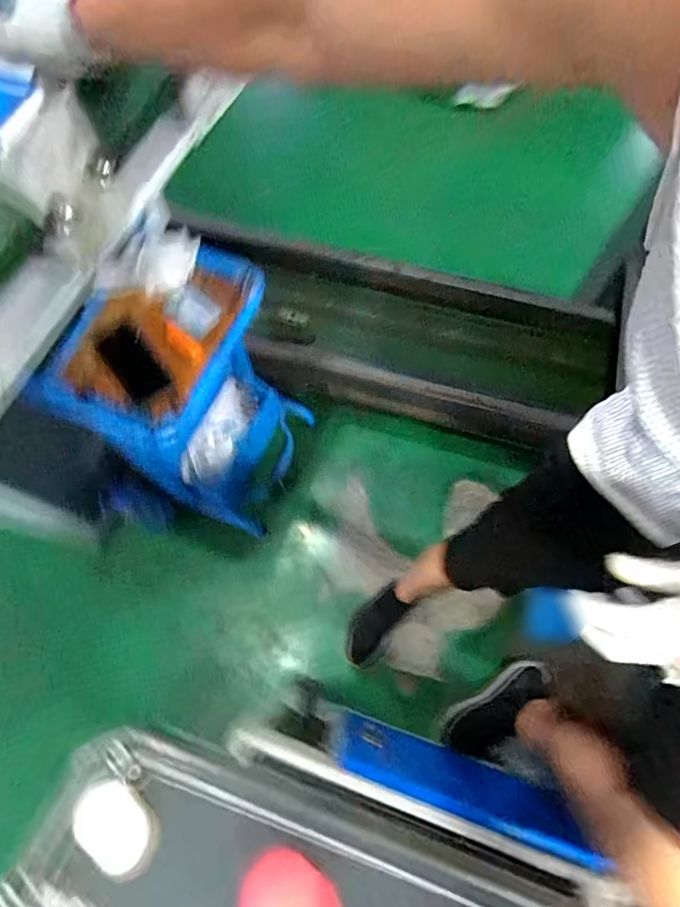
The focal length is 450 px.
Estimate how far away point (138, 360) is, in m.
0.786
